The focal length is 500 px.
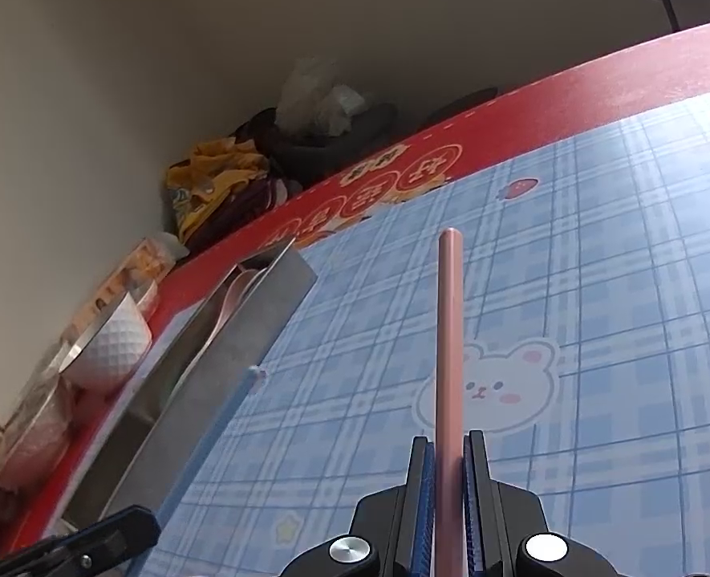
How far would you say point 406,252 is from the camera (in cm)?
34.3

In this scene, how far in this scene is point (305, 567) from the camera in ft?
0.236

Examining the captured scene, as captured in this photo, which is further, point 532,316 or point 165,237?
point 165,237

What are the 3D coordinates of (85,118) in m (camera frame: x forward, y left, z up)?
(1.037, 0.673, 0.421)

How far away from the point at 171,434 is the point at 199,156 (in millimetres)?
998

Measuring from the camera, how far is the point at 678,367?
0.141 m

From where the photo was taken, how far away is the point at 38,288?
34.39 inches

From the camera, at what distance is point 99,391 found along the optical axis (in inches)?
22.69

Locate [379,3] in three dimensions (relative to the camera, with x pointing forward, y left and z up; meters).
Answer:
(1.139, -0.033, 0.741)

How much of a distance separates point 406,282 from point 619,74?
0.963 ft

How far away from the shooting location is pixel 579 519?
12.5 centimetres

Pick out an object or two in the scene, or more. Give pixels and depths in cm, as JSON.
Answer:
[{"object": "tray", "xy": [221, 356], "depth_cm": 32.9}, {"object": "pink chopstick", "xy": [448, 332], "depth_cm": 13.6}]

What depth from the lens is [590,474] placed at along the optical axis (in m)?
0.134

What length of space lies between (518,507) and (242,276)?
36.8 cm

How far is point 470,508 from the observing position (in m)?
0.088

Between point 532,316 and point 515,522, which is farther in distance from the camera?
point 532,316

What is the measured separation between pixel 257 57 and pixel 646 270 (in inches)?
55.54

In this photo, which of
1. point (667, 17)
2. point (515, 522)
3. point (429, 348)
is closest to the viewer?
point (515, 522)
